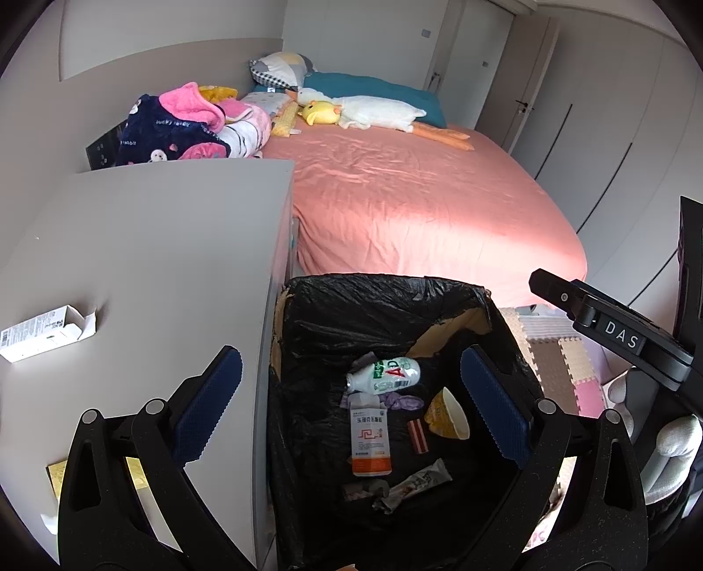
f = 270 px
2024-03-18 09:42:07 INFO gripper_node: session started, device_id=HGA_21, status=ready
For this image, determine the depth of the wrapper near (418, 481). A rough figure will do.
14 in
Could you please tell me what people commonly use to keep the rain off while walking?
An umbrella
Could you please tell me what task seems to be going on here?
Putting rubbish in a bin
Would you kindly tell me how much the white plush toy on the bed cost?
I'm sorry, but the photo can't show what the toy cost.
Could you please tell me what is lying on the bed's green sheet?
The sheet is pink, with plush toys
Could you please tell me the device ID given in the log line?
HGA_21
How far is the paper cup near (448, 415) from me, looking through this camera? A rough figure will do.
16 in
